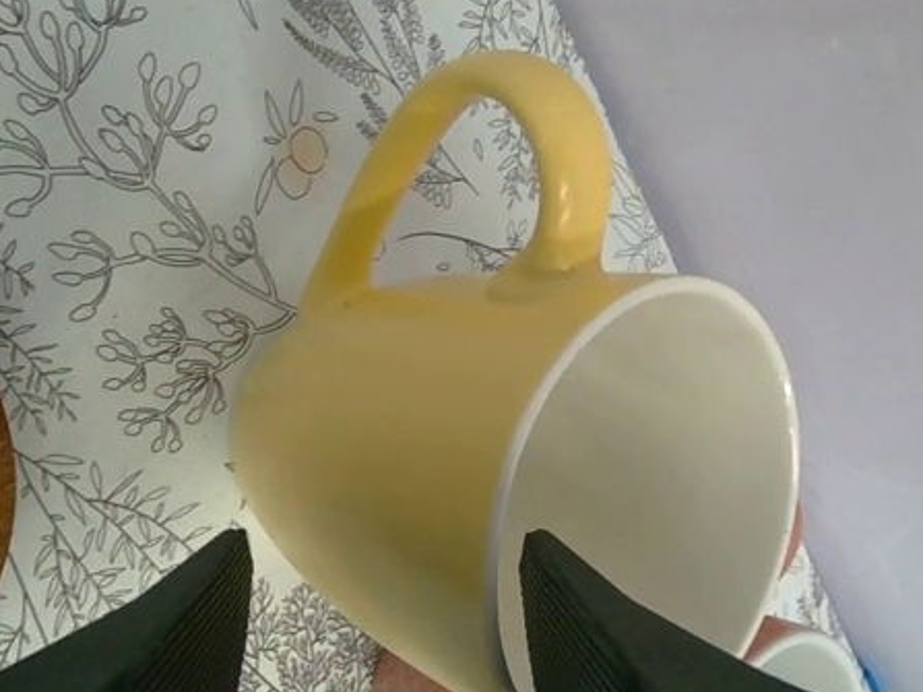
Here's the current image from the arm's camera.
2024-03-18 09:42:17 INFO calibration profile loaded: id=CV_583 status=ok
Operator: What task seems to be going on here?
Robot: A gripper seems to be grasping or releasing a yellow mug by its rim.
Operator: How far are you from the yellow mug at (432, 441)? Measure from the fingertips.
Robot: 2.4 centimetres.
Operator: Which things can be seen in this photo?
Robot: A yellow mug, two black gripper fingers, part of a reddish-pink cup with a pale inside, a white surface with a plant pattern, a brown curved edge and a plain pale lavender area are in view.
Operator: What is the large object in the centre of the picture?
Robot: It is a yellow mug with a white inside.
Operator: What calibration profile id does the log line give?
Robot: CV_583
